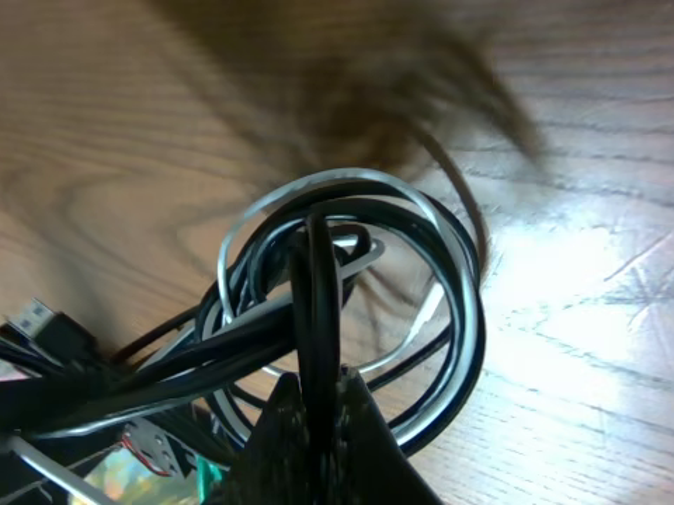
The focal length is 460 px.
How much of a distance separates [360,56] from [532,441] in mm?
174

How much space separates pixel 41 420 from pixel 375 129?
0.14m

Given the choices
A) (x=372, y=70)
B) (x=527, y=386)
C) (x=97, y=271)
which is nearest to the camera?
(x=372, y=70)

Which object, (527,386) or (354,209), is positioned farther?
(527,386)

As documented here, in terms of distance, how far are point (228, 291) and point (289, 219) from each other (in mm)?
33

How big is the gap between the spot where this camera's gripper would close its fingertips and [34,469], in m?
0.07

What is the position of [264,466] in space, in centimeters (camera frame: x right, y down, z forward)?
(-1.0, 3.0, 6.2)

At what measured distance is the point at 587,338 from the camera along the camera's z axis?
0.17 meters

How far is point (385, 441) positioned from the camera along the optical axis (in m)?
0.06

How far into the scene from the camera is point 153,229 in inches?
10.44

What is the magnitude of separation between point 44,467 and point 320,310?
0.251ft

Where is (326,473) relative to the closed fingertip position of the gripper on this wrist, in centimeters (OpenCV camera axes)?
(0.5, -0.3, -2.9)

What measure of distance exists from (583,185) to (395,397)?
0.456 ft

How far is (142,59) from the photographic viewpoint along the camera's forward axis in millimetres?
202

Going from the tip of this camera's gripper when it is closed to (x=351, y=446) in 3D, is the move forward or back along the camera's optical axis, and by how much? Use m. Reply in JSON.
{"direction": "back", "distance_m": 0.032}

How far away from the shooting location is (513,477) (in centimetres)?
21.9

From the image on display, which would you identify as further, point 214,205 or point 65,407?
point 214,205

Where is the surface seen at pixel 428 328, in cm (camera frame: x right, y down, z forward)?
(3.9, 3.3, 20.0)

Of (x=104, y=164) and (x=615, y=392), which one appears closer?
(x=615, y=392)

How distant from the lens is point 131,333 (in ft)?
1.16

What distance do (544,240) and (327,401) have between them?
10.5cm

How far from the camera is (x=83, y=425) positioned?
0.350ft

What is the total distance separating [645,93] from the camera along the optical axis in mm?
124

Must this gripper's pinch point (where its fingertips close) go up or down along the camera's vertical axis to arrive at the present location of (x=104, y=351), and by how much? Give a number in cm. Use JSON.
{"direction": "down", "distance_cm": 5.6}

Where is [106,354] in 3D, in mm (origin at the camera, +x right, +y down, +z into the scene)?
(-210, 93, 400)

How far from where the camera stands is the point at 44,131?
27.1cm

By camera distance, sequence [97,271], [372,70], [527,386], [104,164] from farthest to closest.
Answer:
[97,271] > [104,164] > [527,386] > [372,70]
